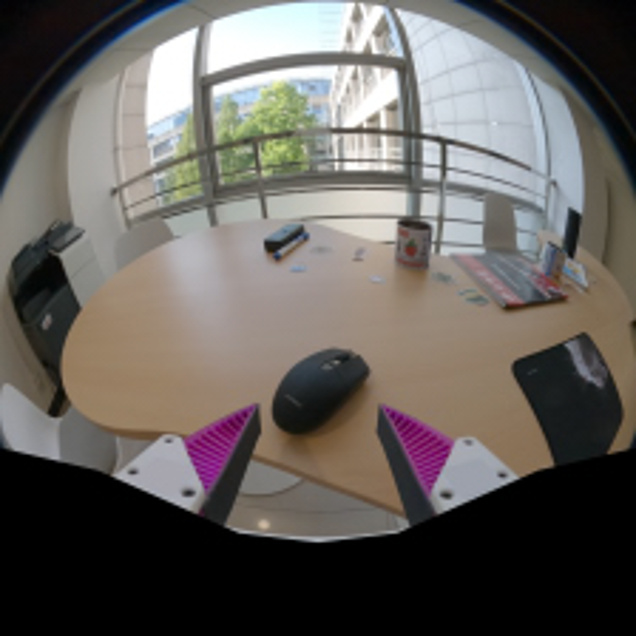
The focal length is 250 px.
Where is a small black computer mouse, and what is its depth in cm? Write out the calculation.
Location: (313, 387)
Edges: (293, 367), (337, 408)
Apparent span = sqrt((337 - 293)^2 + (408 - 367)^2) = 60 px
Actual span ≈ 5.6 cm
Depth = focal length * actual span / apparent span = 250 * 5.6 / 60 = 23.3 cm
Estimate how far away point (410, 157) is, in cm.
141.5
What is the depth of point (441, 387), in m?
0.238
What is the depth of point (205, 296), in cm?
42.5
